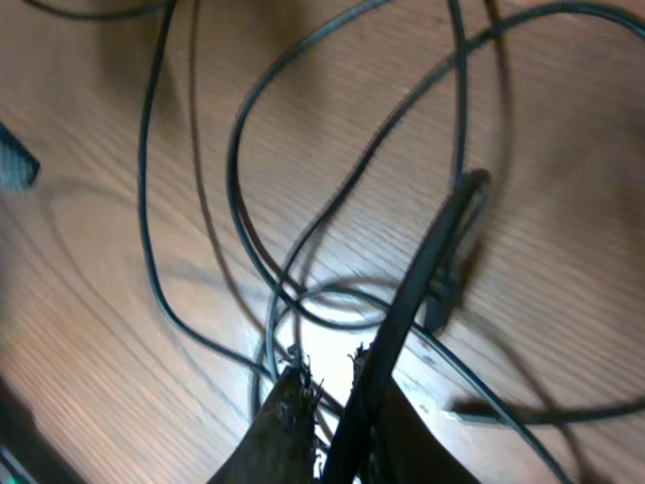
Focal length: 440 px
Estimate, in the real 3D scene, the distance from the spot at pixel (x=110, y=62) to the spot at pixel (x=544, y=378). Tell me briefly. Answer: Estimated: 31.3 cm.
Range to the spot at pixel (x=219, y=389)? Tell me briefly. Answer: About 26.0 cm from the camera.
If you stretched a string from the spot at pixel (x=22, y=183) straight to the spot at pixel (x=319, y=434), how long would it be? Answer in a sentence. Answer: It comes to 19.5 cm.
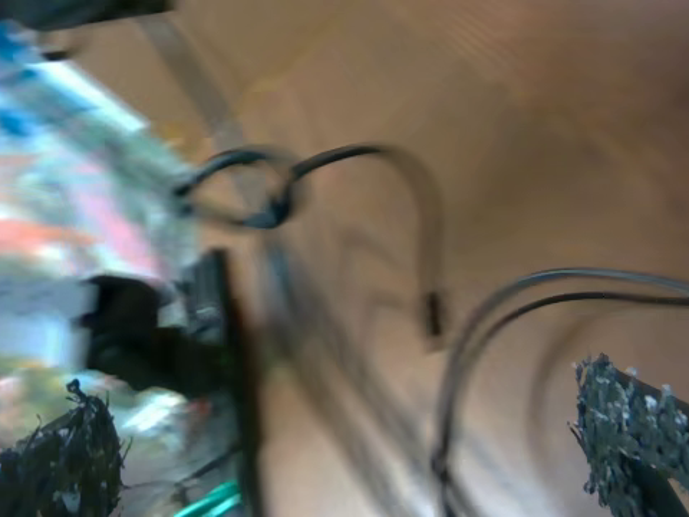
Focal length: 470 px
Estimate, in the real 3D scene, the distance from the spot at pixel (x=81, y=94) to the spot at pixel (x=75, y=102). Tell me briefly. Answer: Estimated: 2.1 cm.
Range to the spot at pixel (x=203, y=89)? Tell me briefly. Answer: About 85.1 cm from the camera.
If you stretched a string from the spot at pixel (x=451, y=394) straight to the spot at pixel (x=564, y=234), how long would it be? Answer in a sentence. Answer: It comes to 14.4 cm.
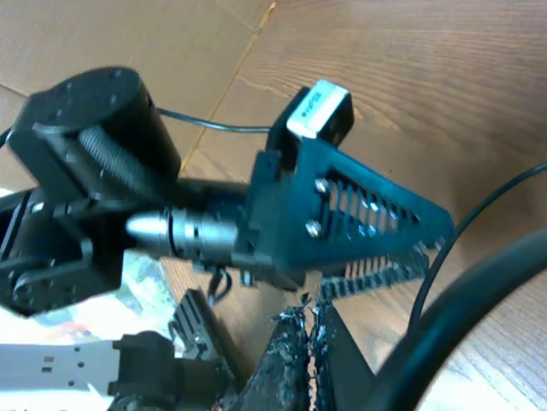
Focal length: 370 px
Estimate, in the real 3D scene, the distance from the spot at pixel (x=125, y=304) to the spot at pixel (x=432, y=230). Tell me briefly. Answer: Estimated: 101.8 cm.
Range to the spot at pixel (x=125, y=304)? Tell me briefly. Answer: About 102.8 cm from the camera.
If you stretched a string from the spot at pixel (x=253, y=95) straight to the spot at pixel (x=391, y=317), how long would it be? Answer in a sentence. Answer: It comes to 57.1 cm.
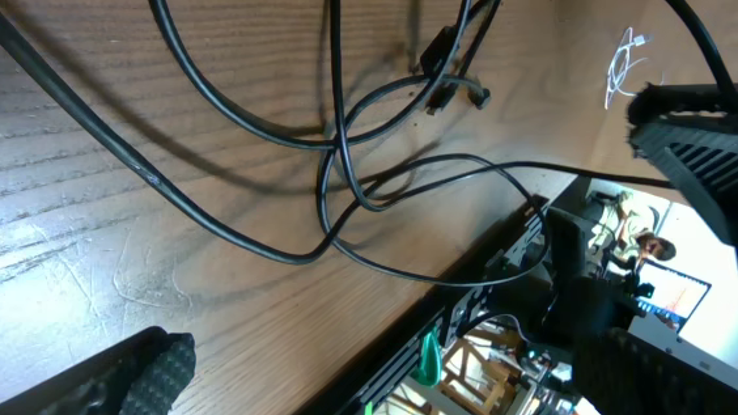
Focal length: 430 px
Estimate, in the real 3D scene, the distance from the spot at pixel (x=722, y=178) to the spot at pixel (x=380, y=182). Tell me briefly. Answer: Estimated: 18.0 cm.
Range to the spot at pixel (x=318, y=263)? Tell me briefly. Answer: About 26.2 cm from the camera.
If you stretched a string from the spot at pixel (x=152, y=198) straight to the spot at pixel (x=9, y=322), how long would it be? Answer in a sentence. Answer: It comes to 5.8 cm.
